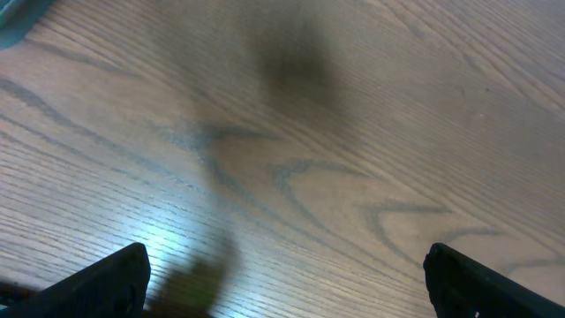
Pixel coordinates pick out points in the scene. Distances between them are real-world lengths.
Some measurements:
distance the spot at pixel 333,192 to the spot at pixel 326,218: 3 centimetres
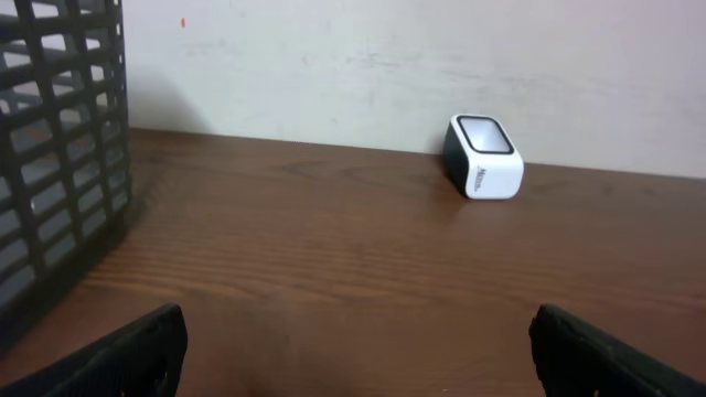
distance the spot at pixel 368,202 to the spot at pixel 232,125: 26 centimetres
